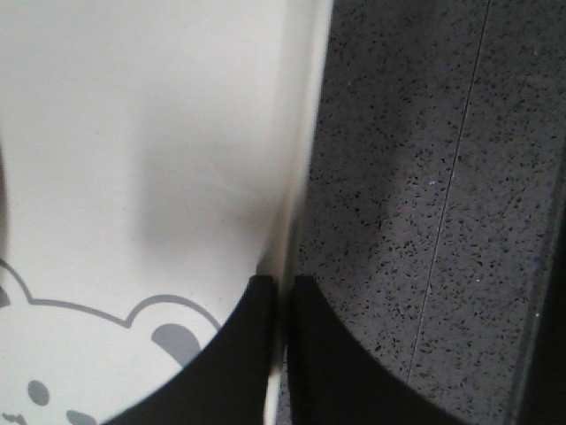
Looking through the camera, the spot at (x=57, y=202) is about 137 millimeters away.
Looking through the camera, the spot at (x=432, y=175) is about 241 millimeters away.
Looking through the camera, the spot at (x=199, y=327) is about 132 millimeters away.
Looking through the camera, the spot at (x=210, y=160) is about 124 millimeters away.
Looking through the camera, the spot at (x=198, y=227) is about 128 millimeters away.
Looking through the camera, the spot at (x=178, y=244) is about 130 millimeters away.
